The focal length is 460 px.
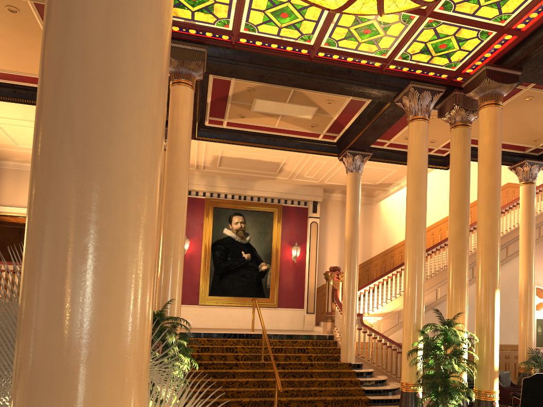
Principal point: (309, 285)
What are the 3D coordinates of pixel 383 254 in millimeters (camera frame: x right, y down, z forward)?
(2687, -1130, 16542)

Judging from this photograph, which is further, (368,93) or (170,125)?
(368,93)

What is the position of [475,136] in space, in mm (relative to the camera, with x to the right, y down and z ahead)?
(3812, -3424, 10617)

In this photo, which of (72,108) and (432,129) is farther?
(432,129)

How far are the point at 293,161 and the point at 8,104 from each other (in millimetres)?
6795

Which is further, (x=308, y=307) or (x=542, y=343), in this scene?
(x=542, y=343)

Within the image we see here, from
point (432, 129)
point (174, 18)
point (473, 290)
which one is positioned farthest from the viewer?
point (473, 290)

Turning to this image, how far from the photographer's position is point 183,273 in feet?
47.7

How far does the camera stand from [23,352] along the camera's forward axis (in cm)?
119

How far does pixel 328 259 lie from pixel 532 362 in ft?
24.7

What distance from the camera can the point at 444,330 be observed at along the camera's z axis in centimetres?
686

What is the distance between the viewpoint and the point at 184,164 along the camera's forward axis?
681cm

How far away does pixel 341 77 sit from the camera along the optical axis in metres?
7.75

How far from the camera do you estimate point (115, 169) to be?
123 centimetres

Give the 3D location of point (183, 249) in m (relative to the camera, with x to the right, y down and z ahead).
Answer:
(-1.84, -0.53, 6.82)

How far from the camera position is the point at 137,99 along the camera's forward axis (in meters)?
1.28

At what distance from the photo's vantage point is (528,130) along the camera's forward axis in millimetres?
10189

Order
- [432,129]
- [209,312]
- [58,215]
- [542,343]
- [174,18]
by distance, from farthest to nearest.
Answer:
[542,343]
[209,312]
[432,129]
[174,18]
[58,215]

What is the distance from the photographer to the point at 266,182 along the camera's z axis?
1500 cm

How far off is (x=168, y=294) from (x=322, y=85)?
172 inches

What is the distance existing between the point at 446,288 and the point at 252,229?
646 centimetres

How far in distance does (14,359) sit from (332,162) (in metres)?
12.4

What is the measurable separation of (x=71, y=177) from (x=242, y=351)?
31.3 ft
